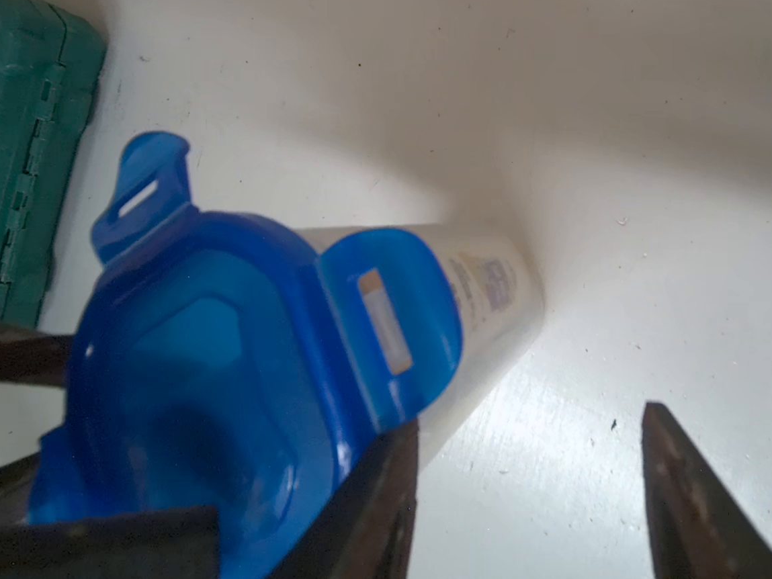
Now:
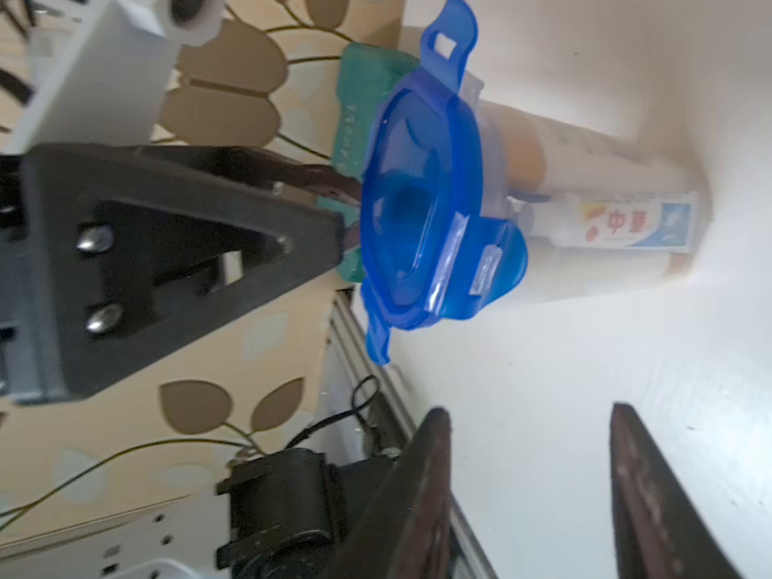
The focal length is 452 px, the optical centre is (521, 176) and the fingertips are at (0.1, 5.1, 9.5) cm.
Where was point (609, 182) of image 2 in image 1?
[452, 254]
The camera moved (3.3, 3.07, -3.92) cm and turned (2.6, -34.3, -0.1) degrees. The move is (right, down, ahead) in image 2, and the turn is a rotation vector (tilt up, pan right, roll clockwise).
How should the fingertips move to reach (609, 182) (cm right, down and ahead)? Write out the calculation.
Match in image 1: (452, 254)
Lens distortion: small
With the camera's turn undone = (452, 254) rotated by (-2.6, 34.3, 0.1) degrees = (738, 285)
Parallax in x = 738 - 609 = 129 px
Pixels from centre = 738 - 521 = 217 px
Depth = (focal length * move right - pixels from centre * move ahead) / parallax = (452 * 3.3 - 217 * (-3.92)) / 129 = (1491.6 - (-850.64)) / 129 = 2342.24 / 129 = 18.2 cm
Right of the camera = (x - centre x) * depth / focal length = (609 - 521) * 18.2 / 452 = 3.5 cm
Down from the camera = (y - centre y) * depth / focal length = (182 - 176) * 18.2 / 452 = 0.2 cm
Offset = (right, down, depth) - fingertips = (3.5, 0.2, 18.2) - (0.1, 5.1, 9.5) = (3.4, -4.9, 8.7) cm
Between the fingers? no
